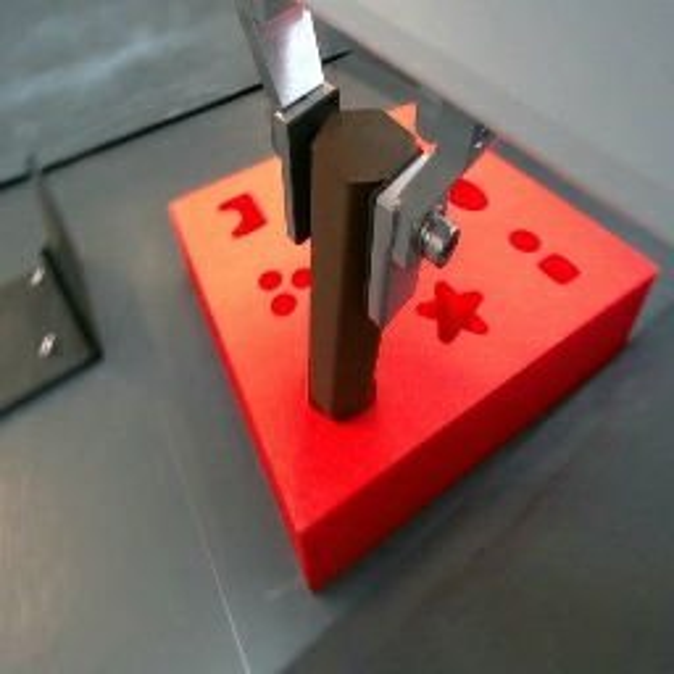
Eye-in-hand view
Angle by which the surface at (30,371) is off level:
0°
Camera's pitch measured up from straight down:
46°
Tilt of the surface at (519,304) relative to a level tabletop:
0°
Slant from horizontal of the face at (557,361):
88°
